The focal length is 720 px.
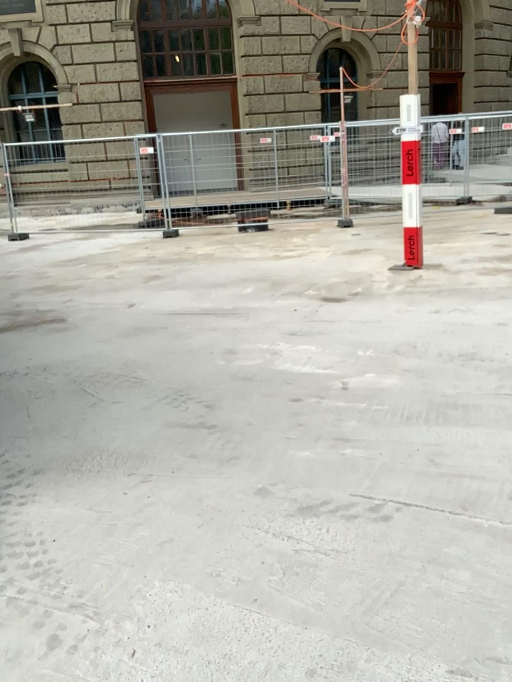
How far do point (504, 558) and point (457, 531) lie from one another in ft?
0.77

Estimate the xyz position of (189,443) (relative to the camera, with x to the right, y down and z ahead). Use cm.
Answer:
(-34, 53, 376)

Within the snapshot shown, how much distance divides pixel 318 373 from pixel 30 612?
9.05 ft

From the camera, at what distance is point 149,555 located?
271cm

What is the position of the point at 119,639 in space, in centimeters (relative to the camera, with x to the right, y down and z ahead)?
(-42, 93, 225)

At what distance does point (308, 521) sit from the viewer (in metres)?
2.88

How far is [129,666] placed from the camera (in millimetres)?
2137

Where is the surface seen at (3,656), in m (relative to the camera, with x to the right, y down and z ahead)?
(-0.76, 0.96, 2.22)

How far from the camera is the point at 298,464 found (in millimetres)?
3430

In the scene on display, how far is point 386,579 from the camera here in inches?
97.0

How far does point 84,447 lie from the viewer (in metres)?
3.79

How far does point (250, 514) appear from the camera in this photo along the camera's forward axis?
297 centimetres

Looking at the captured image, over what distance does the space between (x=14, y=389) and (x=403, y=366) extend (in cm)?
259

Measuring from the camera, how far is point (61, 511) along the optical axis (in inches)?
121

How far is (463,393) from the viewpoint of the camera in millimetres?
4272

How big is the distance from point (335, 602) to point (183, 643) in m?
0.51
